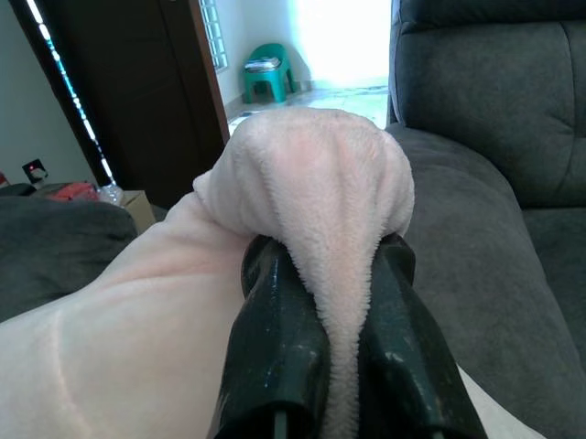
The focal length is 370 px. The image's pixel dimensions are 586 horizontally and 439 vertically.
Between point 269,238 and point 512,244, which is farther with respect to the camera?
point 512,244

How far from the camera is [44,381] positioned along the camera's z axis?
0.388 ft

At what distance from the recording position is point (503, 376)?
0.300m

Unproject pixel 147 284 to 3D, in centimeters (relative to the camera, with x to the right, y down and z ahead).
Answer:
(-5.0, 2.4, 12.6)

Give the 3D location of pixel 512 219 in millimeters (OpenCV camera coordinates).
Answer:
(310, 8, 527)

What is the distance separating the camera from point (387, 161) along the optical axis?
0.263 ft

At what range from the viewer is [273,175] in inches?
2.81

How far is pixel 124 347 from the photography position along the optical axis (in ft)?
0.388

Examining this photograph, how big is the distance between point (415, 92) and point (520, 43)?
0.606 feet

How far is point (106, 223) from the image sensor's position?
24.04 inches

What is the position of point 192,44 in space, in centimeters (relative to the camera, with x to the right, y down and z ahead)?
(-29.9, -49.6, 107.5)

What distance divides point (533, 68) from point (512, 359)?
542 millimetres

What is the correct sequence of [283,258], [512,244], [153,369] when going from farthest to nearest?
[512,244], [153,369], [283,258]

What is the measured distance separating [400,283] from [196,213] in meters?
0.084

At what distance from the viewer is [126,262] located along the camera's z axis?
0.439 feet

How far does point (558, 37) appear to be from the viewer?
626 mm

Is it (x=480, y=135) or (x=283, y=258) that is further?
(x=480, y=135)

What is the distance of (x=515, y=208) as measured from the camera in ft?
1.988

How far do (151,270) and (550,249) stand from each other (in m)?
0.639

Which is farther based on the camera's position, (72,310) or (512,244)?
(512,244)

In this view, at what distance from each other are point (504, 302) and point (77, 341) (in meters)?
0.365

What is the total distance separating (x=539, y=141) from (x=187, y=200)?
707 mm

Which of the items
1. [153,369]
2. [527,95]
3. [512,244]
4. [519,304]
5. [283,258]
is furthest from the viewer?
[527,95]
